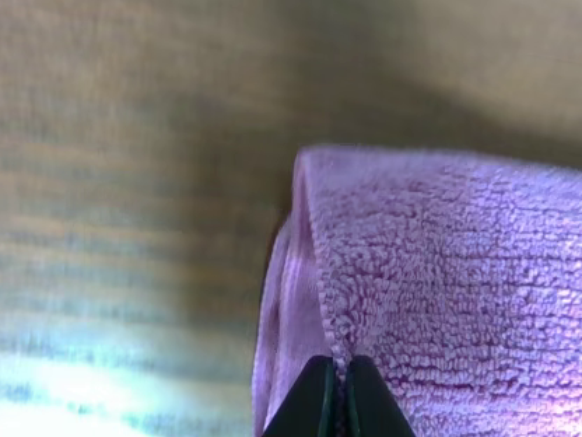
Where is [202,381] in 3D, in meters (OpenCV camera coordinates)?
(-0.029, 0.055, 0.157)

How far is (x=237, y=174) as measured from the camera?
160mm

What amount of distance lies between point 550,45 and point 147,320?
0.642 ft

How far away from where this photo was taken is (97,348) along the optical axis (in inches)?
5.95

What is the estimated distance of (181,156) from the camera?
15.7cm

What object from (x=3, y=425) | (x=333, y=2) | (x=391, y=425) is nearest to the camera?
(x=391, y=425)

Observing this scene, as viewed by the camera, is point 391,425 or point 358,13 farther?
point 358,13

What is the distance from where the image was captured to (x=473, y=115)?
0.586ft

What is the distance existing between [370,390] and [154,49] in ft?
0.429

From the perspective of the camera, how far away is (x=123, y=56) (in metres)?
0.154

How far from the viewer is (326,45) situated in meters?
0.167

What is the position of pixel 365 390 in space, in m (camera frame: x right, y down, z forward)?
(0.013, 0.029, 0.075)

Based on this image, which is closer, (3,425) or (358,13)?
(3,425)

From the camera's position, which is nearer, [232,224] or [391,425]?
[391,425]

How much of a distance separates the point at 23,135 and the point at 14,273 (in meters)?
0.043

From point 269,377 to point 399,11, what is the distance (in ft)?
0.472

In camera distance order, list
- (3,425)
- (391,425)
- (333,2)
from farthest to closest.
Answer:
(333,2) > (3,425) > (391,425)

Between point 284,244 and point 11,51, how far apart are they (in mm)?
104

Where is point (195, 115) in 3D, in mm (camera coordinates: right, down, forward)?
(-32, -35, 158)

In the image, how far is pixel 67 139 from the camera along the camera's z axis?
15.1 centimetres

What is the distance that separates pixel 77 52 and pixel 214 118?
0.153ft

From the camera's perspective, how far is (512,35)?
0.183 metres

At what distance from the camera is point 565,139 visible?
18.7 centimetres
